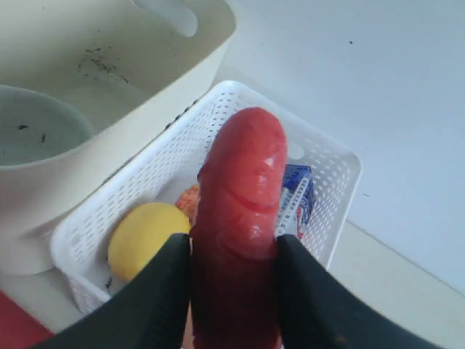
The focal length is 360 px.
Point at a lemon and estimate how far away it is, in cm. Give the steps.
Position in the image: (145, 237)
Opposite edges: (108, 264), (176, 207)
Apparent size = √((176 − 108)² + (264 − 207)²) = 89 px
Real size ≈ 6.1 cm
Distance = focal length × real size ÷ apparent size = 360 × 6.1 ÷ 89 = 24.7 cm
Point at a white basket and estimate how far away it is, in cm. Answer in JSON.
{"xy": [341, 169], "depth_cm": 31.7}
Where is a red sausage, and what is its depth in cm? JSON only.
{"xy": [243, 210], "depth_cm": 10.0}
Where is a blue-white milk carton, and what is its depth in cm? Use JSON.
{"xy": [298, 190], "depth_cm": 30.4}
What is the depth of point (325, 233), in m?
0.265
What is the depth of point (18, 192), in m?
0.164
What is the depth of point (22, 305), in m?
0.243
